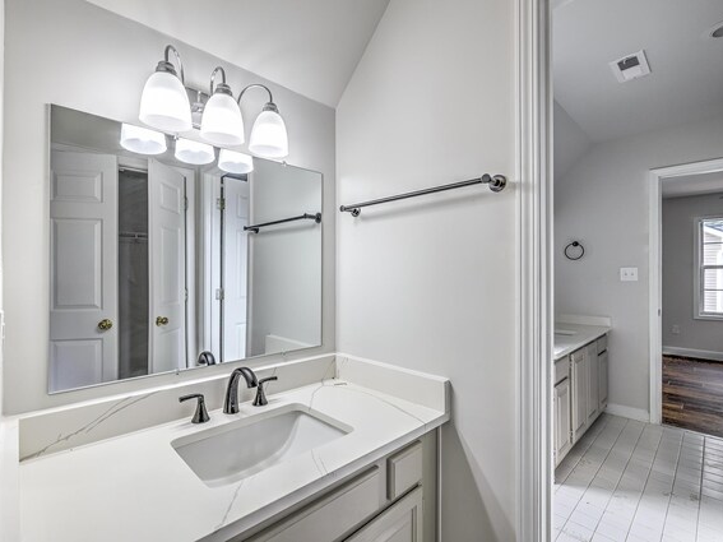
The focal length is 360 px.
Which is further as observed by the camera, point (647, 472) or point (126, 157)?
point (647, 472)

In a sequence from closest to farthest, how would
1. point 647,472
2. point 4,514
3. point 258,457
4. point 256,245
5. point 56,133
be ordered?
point 4,514 < point 56,133 < point 258,457 < point 256,245 < point 647,472

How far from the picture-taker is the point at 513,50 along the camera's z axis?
1.12 metres

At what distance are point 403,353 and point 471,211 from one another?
0.60 meters

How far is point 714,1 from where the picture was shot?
1.59 metres

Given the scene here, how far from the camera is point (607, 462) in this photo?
2244 mm

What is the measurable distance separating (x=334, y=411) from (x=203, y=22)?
1414 mm

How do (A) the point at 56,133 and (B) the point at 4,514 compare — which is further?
(A) the point at 56,133

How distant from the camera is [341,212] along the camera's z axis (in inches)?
66.3

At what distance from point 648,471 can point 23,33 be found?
11.1ft

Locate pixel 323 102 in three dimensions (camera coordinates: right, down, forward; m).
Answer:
(-0.17, -0.77, 1.65)

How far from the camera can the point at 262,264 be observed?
4.90 ft

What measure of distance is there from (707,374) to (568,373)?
326 centimetres

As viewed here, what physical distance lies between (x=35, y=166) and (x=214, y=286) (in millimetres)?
606

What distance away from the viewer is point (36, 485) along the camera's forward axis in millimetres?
841

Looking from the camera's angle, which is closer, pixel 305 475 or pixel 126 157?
pixel 305 475

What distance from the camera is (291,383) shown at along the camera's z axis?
1.51 meters

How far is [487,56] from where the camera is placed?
1.19m

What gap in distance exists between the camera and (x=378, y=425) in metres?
1.16

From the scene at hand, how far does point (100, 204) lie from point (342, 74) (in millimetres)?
1093

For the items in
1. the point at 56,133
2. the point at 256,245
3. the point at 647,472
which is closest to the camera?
the point at 56,133

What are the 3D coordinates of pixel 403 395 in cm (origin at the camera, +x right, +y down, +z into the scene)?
(16, 48, 139)

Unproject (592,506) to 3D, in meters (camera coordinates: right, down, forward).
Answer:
(1.17, 1.19, 1.83)
